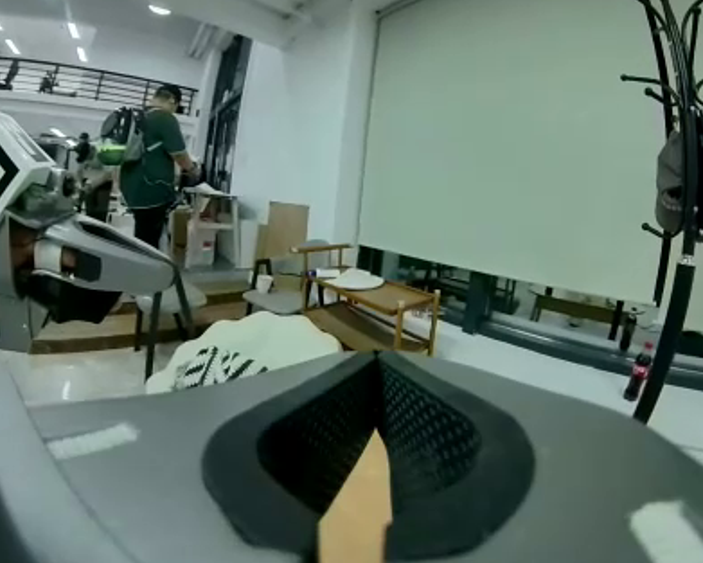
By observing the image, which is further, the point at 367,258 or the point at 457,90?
the point at 367,258

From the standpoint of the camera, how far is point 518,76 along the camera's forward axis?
0.877 meters

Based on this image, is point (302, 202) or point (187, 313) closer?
point (187, 313)

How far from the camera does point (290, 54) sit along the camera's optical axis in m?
1.958

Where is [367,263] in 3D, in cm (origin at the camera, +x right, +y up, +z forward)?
(11.3, 12.5, 194.8)

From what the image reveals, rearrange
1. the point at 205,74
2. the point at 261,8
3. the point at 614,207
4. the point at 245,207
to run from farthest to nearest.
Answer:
the point at 205,74
the point at 245,207
the point at 261,8
the point at 614,207

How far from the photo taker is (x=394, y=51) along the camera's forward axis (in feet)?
4.454

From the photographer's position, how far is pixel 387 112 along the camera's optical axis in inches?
58.95

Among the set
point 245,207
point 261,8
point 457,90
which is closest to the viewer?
point 457,90

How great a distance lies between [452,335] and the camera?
136.7 centimetres

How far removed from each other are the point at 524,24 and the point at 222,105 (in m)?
5.364

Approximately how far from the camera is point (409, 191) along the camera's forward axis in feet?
4.839

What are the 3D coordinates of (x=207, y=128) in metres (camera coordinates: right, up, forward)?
(-3.437, 3.342, 5.335)

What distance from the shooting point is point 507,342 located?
1.260 m

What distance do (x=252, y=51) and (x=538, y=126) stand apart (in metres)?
3.564

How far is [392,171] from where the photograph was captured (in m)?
1.541

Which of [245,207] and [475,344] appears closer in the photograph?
[475,344]

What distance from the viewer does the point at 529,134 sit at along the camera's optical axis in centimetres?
92.0

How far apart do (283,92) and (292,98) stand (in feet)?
0.728

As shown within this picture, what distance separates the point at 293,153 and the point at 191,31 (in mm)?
6980

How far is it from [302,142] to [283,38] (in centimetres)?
122.9

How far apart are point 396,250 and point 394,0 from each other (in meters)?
1.758

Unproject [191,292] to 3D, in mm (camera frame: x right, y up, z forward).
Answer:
(-903, -90, 1478)
